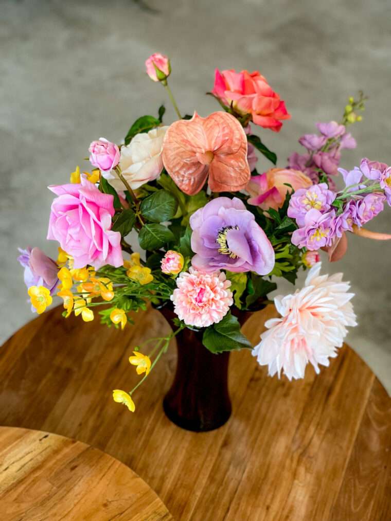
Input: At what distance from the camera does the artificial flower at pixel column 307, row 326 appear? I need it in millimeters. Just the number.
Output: 1386
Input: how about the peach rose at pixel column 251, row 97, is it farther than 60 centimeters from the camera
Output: Yes.
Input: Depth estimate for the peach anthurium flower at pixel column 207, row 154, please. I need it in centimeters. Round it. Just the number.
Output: 131
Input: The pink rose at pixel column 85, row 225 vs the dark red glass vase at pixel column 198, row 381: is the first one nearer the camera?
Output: Yes.
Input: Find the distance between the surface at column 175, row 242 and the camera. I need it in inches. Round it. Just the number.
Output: 55
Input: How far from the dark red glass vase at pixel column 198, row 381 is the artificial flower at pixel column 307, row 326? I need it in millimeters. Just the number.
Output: 294
